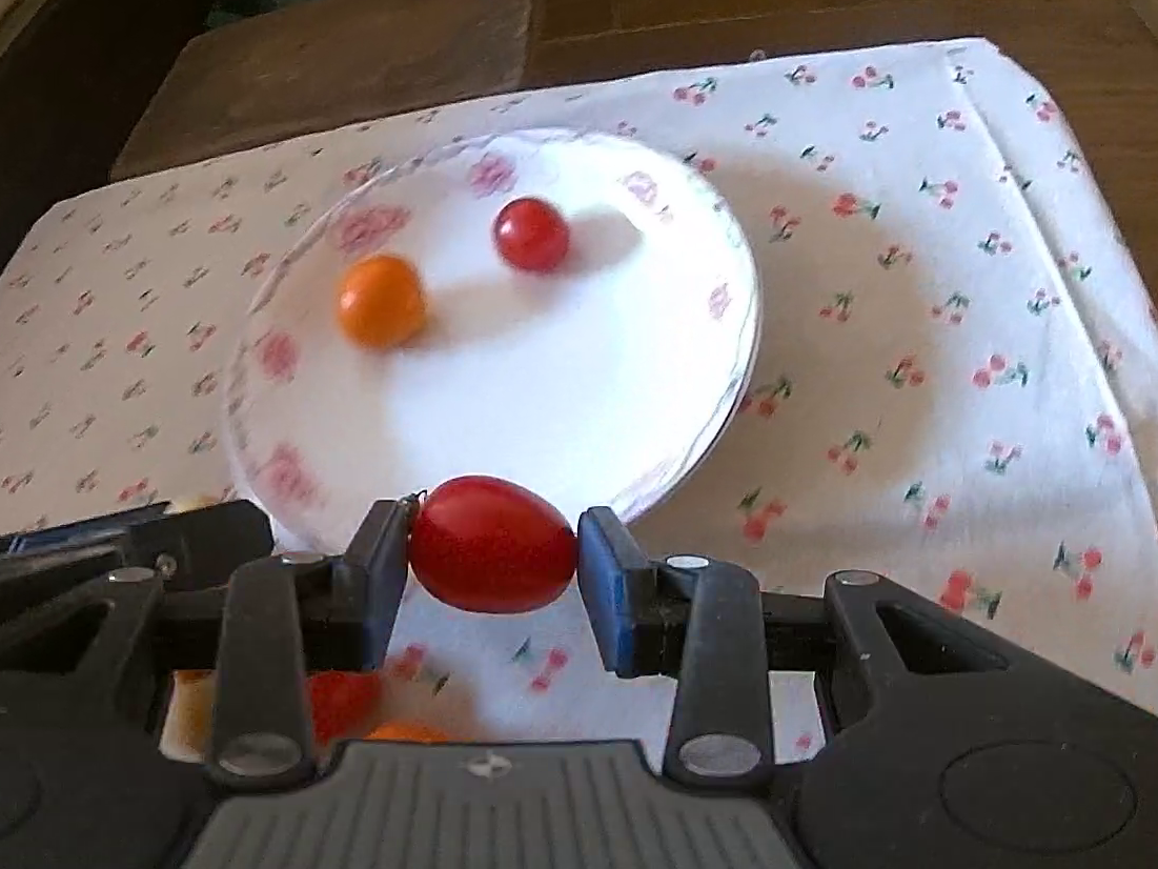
Question: Seen through the back of a slide of this image, which side holds the small orange fruit located at <378, 305>, right or left?
Answer: Right.

Question: With x increasing rightward, is the step dx from the small orange fruit located at <378, 305> to the image centre positive?
Answer: Yes.

Question: If two balls were rolled at equal speed straight from the camera, one to the oval red tomato located at <489, 547> and one to the small round tomato located at <530, 234>, which object would be hit later, the small round tomato located at <530, 234> or the oval red tomato located at <489, 547>?
Answer: The small round tomato.

Question: If a horizontal line sweeps down the photo from its top edge, which would it touch first, the small round tomato located at <530, 234> or the oval red tomato located at <489, 547>?
Answer: The small round tomato.

